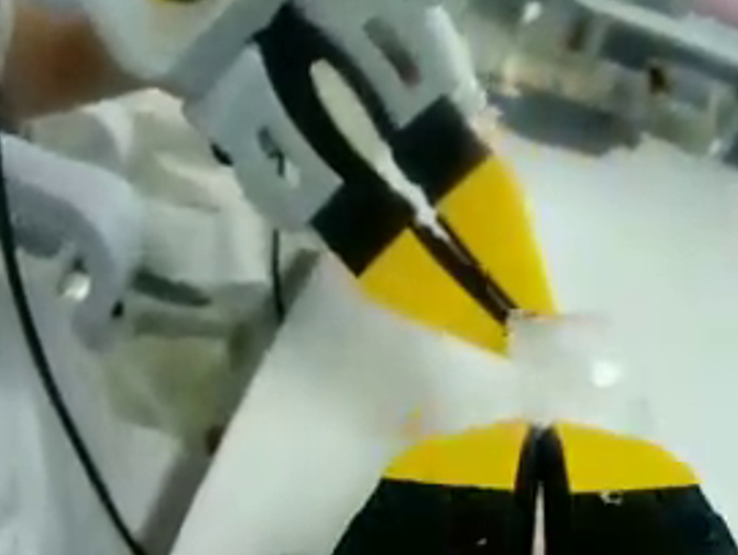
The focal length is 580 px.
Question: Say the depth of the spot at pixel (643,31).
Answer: around 46.8cm

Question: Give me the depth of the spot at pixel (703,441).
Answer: around 18.2cm

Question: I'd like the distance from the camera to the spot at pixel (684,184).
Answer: around 45.2cm

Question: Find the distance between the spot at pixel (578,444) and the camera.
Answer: around 10.1cm

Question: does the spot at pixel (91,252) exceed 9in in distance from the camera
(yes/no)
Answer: yes

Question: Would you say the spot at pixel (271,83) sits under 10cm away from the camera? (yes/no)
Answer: no

